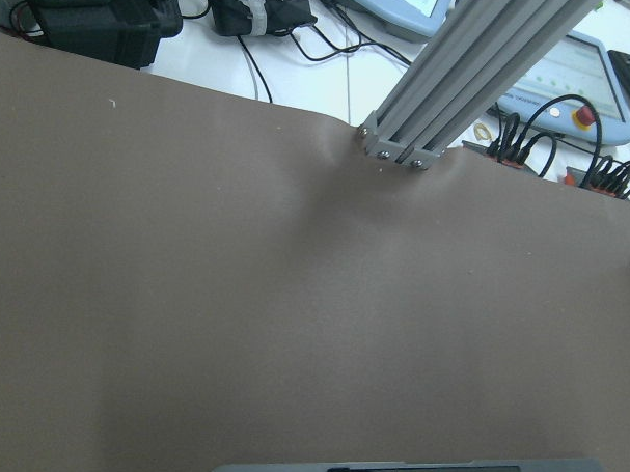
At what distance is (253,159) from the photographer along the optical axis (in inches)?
14.59

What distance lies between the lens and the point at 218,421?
285 millimetres

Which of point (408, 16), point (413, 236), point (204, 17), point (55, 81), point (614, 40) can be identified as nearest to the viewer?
point (55, 81)

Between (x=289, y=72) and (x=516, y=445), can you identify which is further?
(x=289, y=72)

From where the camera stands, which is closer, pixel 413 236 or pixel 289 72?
pixel 413 236

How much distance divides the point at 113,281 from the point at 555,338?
356 mm

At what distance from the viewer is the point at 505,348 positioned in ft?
1.27

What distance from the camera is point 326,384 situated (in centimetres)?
31.9

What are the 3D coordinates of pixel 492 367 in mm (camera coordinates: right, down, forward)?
(138, 103, 376)

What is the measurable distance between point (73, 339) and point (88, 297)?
2.6 centimetres

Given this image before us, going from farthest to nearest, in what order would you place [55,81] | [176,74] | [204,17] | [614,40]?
[614,40]
[204,17]
[176,74]
[55,81]

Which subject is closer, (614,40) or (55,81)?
(55,81)

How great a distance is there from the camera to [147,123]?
1.144ft

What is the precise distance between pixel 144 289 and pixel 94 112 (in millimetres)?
134

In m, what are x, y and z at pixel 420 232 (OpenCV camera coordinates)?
(0.089, -0.003, 0.404)

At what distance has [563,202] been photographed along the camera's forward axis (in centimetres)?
49.3

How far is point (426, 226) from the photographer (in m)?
0.41

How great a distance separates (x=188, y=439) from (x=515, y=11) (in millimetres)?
317

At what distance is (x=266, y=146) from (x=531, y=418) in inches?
11.60

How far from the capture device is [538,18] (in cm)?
29.2

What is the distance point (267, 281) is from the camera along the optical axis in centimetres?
33.4

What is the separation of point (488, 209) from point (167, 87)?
0.974ft

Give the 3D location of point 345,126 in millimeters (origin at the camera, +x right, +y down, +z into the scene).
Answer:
(26, -95, 415)
